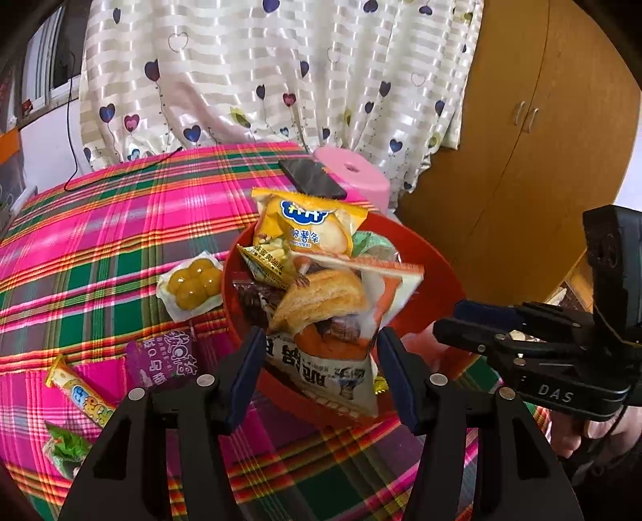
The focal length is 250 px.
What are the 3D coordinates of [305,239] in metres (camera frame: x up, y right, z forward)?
(0.022, -0.010, 0.181)

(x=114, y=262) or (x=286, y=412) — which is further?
(x=114, y=262)

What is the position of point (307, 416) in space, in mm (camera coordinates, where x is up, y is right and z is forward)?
(-101, -8, 147)

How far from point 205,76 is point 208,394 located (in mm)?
626

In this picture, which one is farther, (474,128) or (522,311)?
(474,128)

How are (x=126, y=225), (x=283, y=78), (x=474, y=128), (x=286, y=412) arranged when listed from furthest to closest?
(x=474, y=128) → (x=283, y=78) → (x=126, y=225) → (x=286, y=412)

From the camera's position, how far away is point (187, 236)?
267 millimetres

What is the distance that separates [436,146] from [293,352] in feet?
3.134

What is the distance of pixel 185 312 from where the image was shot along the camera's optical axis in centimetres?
19.2

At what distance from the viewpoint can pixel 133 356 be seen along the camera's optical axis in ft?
0.434

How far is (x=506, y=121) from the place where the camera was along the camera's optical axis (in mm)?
544

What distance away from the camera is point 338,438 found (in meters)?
0.150

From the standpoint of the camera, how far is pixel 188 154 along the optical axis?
45.4 centimetres

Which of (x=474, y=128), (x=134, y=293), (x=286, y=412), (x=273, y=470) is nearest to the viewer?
(x=273, y=470)

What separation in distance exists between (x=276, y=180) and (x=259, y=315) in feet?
0.986

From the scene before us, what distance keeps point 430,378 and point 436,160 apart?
1018mm

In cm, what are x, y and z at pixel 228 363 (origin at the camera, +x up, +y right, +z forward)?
(-3.5, -3.4, 8.3)

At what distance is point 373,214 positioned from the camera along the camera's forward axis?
0.883ft

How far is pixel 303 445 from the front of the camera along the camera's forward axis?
142 millimetres

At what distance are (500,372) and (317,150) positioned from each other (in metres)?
0.732

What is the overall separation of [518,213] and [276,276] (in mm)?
863

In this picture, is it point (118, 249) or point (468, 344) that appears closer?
point (468, 344)

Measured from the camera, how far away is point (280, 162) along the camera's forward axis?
0.454 m
